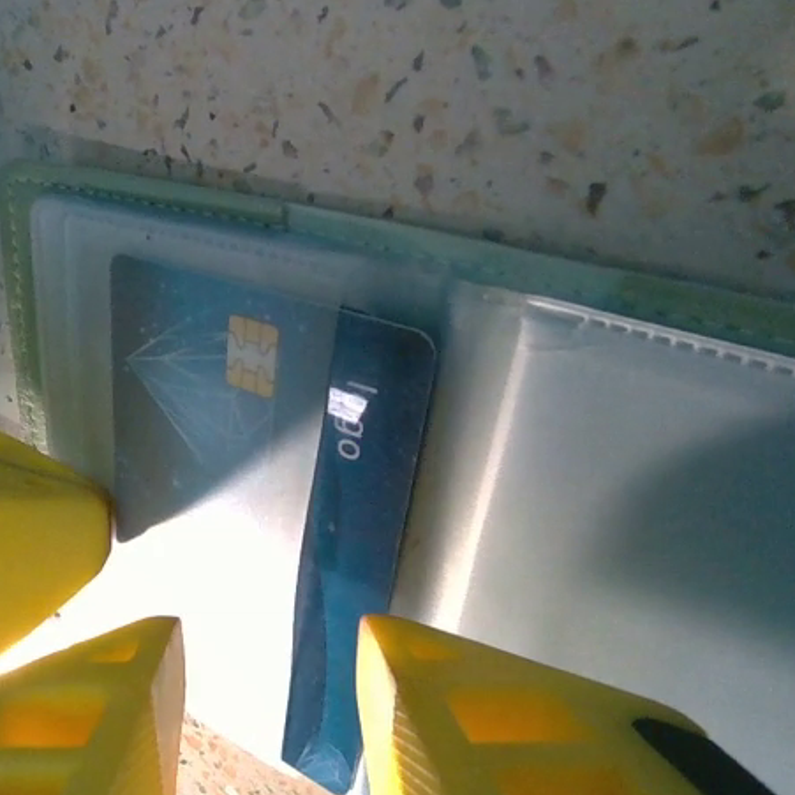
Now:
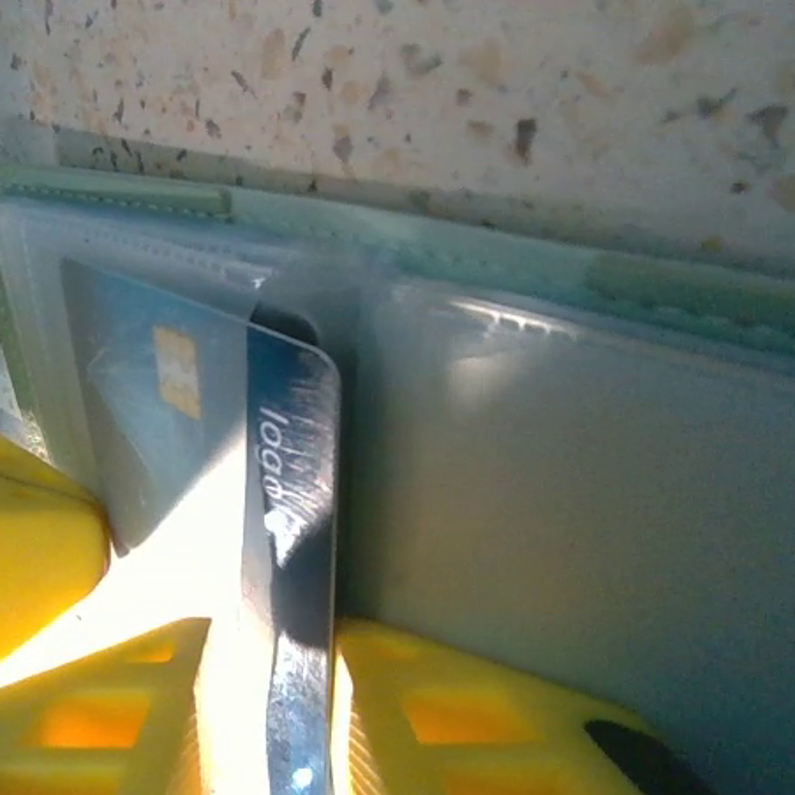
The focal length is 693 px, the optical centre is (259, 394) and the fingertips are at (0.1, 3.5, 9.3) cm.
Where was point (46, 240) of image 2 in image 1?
[96, 237]
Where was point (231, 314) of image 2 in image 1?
[325, 305]
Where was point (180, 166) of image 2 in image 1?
[247, 178]
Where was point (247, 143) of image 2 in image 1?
[325, 167]
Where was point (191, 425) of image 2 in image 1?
[259, 405]
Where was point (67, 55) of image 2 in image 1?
[128, 58]
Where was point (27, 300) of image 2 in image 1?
[59, 293]
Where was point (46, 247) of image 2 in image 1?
[96, 243]
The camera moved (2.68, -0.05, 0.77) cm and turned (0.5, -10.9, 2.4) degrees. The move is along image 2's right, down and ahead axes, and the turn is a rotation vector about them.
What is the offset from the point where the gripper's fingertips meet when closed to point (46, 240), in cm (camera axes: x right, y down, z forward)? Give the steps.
Match in image 1: (96, 237)
Lens distortion: small
With the camera's turn undone = (96, 237) rotated by (-0.5, 10.9, -2.4) degrees = (225, 251)
Disparity in x = 225 - 46 = 179 px
Pixels from centre = 225 - 259 = -34 px
Depth = (focal length * move right - pixels from centre * move ahead) / disparity = (693 * 2.68 - (-34) * 0.77) / 179 = (1857.24 - (-26.18)) / 179 = 1883.42 / 179 = 10.5 cm
Right of the camera = (x - centre x) * depth / focal length = (46 - 259) * 10.5 / 693 = -3.2 cm
Down from the camera = (y - centre y) * depth / focal length = (240 - 394) * 10.5 / 693 = -2.3 cm
Offset = (right, down, depth) - fingertips = (-3.2, -2.3, 10.5) - (0.1, 3.5, 9.3) = (-3.3, -5.8, 1.2) cm
Between the fingers? no
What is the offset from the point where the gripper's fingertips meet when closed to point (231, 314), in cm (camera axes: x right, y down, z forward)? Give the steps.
Match in image 1: (325, 305)
Lens distortion: small
With the camera's turn undone = (325, 305) rotated by (-0.5, 10.9, -2.4) degrees = (458, 302)
Disparity in x = 458 - 231 = 227 px
Pixels from centre = 458 - 259 = 199 px
Depth = (focal length * move right - pixels from centre * move ahead) / disparity = (693 * 2.68 - 199 * 0.77) / 227 = (1857.24 - 153.23) / 227 = 1704.01 / 227 = 7.5 cm
Right of the camera = (x - centre x) * depth / focal length = (231 - 259) * 7.5 / 693 = -0.3 cm
Down from the camera = (y - centre y) * depth / focal length = (314 - 394) * 7.5 / 693 = -0.9 cm
Offset = (right, down, depth) - fingertips = (-0.3, -0.9, 7.5) - (0.1, 3.5, 9.3) = (-0.4, -4.4, -1.8) cm
Between the fingers? no
